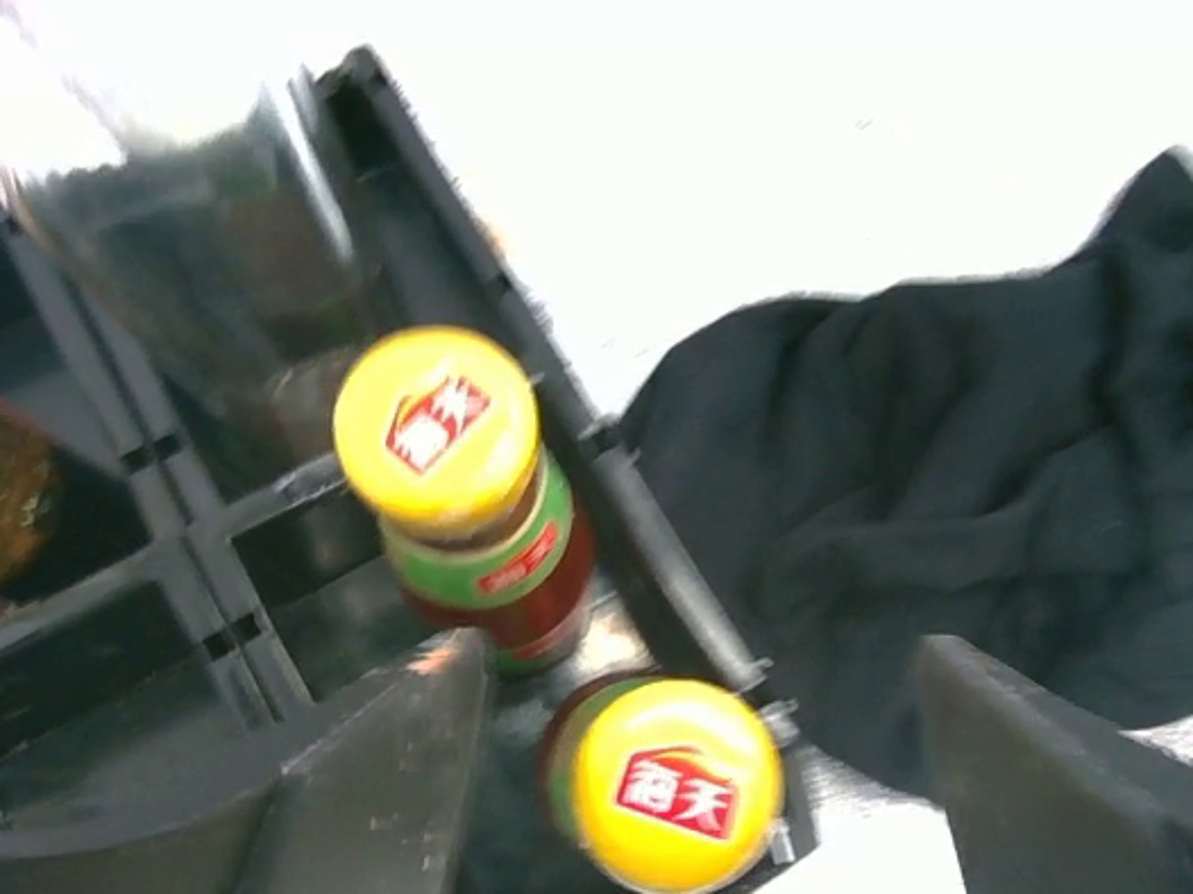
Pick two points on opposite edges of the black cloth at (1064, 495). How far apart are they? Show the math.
Actual size ≈ 17.4 cm
Edge pixels: (987, 283), (1148, 724)
Size in the image = √((1148 − 987)² + (724 − 283)²) = 469 px
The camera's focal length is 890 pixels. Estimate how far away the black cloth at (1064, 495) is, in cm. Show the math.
Distance from the camera = focal length × actual size ÷ size in the image = 890 × 17.4 ÷ 469 = 33.0 cm
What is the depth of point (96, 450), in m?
0.328
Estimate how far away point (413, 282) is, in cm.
32.9
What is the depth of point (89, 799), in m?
0.295
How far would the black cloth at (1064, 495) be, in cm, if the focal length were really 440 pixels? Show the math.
Distance from the camera = focal length × actual size ÷ size in the image = 440 × 17.4 ÷ 469 = 16.3 cm
